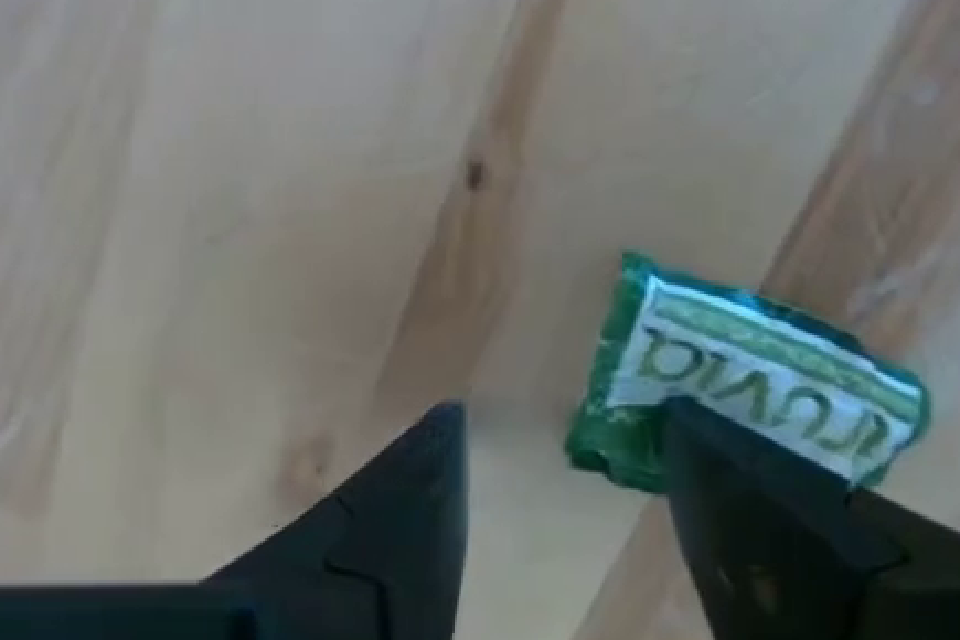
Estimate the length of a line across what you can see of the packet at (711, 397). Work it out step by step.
Physical span ≈ 4.6 cm
Edge pixels: (594, 358), (894, 458)
Span in the image = sqrt((894 - 594)^2 + (458 - 358)^2) = 316 px
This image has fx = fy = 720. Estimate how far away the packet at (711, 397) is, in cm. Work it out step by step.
Distance = focal length * physical span / span in the image = 720 * 4.6 / 316 = 10.5 cm
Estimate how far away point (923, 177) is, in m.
0.097
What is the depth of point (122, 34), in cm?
9.8
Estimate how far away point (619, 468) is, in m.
0.109
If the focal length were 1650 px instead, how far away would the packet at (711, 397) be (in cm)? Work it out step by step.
Distance = focal length * physical span / span in the image = 1650 * 4.6 / 316 = 24.0 cm
